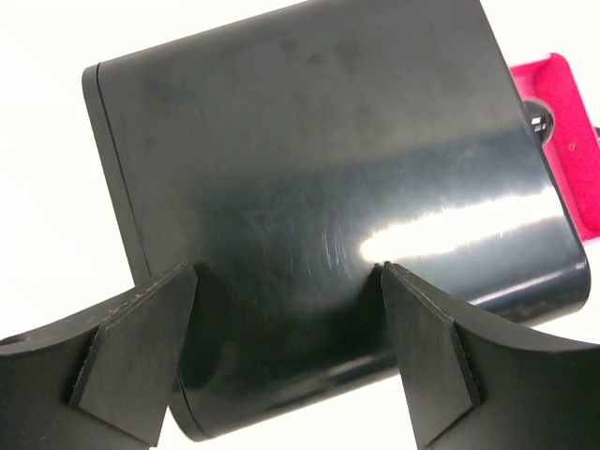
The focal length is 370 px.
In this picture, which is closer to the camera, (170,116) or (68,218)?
(170,116)

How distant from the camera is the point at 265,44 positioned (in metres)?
0.17

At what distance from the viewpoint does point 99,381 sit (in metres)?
0.08

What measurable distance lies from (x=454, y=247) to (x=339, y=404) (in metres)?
0.23

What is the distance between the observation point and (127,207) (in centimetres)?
15.9

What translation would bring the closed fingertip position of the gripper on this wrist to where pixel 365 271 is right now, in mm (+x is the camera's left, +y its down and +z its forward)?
(-33, 1, 7)

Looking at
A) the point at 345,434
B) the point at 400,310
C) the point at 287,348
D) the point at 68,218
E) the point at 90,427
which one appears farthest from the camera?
the point at 68,218

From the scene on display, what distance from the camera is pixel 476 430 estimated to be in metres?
0.07

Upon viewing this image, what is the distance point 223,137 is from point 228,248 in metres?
0.05

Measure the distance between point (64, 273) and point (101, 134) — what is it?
0.767 feet

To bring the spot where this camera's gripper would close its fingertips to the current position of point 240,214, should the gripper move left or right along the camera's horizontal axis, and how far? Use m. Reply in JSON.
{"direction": "left", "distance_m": 0.020}

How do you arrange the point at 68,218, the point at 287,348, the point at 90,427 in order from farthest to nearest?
the point at 68,218 > the point at 287,348 > the point at 90,427

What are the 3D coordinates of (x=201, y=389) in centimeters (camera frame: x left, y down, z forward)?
(4.3, 6.8, 15.1)

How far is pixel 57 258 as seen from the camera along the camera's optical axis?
33.9cm

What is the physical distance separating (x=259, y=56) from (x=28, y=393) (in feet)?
0.50

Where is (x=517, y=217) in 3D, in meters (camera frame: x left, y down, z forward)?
(-0.093, -0.004, 0.159)

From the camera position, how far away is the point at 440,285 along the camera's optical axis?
0.15m

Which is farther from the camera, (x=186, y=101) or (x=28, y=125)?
(x=28, y=125)

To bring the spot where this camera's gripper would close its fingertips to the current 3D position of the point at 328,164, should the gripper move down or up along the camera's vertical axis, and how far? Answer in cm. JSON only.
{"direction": "up", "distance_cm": 4.5}

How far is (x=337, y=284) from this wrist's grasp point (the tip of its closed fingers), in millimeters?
23

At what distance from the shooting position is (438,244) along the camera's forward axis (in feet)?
0.52

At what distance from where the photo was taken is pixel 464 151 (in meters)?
0.16

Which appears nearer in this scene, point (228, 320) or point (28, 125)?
point (228, 320)

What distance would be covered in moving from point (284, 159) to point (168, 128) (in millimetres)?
54

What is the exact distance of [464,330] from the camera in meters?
0.08

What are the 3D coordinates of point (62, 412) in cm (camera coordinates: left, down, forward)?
(4.5, 3.5, 6.8)

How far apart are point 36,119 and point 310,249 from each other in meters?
0.35
